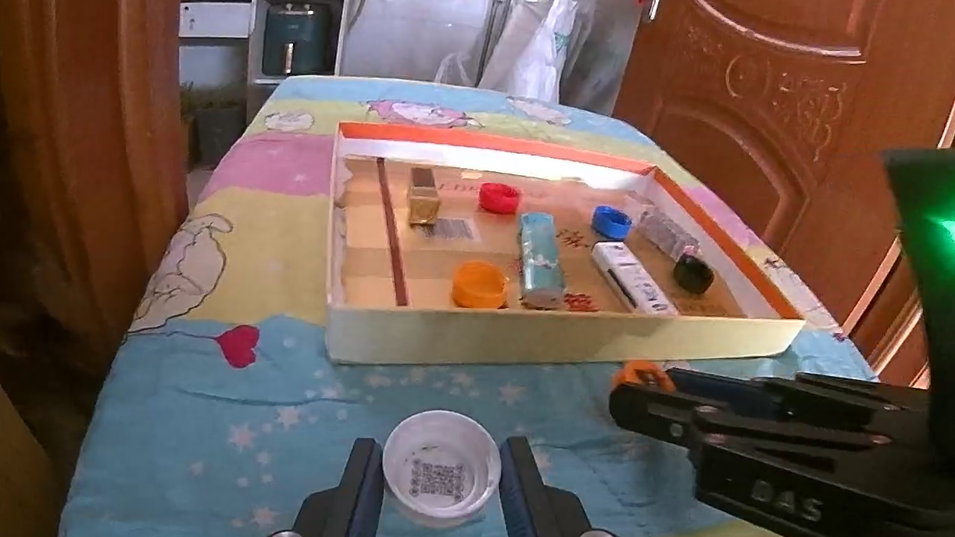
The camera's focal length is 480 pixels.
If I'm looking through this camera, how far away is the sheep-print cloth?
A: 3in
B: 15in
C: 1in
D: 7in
D

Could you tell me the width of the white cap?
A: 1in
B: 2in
A

